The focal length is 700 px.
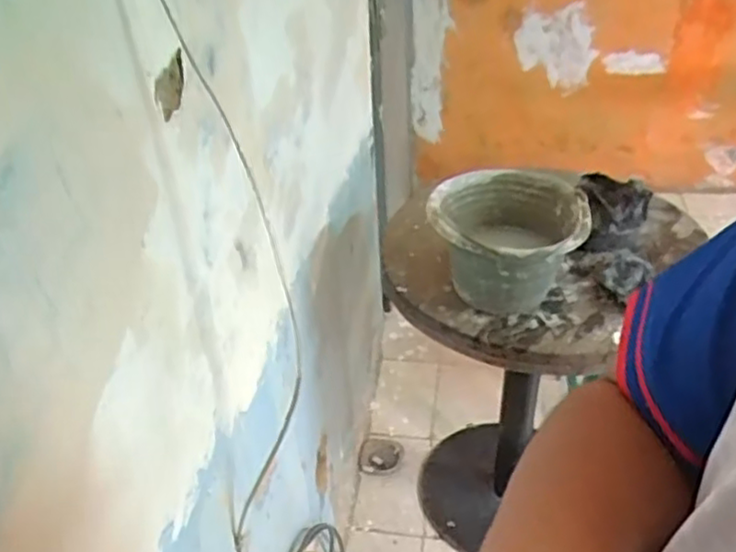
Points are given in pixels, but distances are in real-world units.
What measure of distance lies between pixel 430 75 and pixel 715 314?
8.149 feet

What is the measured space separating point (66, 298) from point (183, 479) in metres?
0.316

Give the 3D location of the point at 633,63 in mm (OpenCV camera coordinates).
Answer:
(931, -744, 2492)

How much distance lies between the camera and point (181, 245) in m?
0.717

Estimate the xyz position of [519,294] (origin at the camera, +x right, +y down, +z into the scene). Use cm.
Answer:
(23.9, 3.0, 111.3)

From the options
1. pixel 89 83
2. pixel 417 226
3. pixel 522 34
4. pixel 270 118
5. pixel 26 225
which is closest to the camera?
pixel 26 225

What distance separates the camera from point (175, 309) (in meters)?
0.707

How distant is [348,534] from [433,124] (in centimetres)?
177.6

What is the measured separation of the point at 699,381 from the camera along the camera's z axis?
30.9 cm

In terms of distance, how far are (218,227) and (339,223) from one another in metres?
0.756

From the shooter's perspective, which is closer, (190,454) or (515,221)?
(190,454)

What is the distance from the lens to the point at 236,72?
0.807m

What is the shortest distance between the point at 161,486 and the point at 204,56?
1.469 feet

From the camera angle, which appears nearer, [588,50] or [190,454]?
[190,454]

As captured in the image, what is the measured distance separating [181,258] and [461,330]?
0.554 metres

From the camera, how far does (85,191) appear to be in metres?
0.544

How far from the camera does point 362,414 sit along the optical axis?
1.994 meters

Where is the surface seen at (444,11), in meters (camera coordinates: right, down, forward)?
(0.277, -0.956, 2.548)

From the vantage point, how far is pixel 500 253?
3.342ft

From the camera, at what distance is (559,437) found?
0.346 metres

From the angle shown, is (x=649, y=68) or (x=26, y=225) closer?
(x=26, y=225)

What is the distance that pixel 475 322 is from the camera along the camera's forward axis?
1143 millimetres

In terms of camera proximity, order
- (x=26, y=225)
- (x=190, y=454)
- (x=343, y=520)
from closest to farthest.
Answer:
(x=26, y=225), (x=190, y=454), (x=343, y=520)
